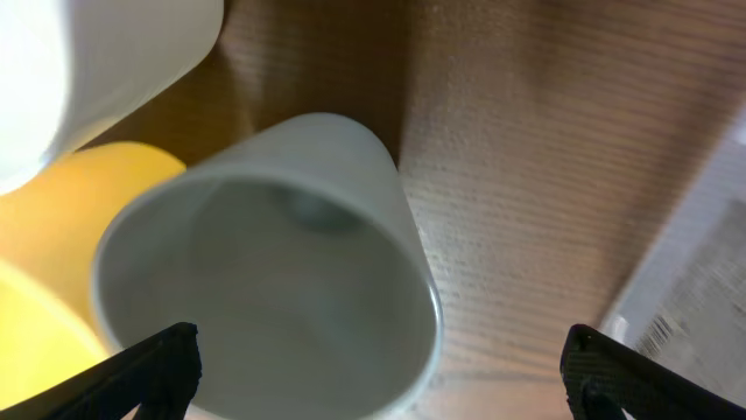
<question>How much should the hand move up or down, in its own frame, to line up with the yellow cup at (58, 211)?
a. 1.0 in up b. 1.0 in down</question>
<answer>a</answer>
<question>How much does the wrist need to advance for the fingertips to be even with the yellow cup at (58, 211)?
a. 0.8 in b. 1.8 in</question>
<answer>a</answer>
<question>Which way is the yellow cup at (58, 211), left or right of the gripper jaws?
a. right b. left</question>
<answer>b</answer>
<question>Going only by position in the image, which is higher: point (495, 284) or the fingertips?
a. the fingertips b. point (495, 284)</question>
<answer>b</answer>
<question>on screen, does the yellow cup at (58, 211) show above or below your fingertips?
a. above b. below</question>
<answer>a</answer>
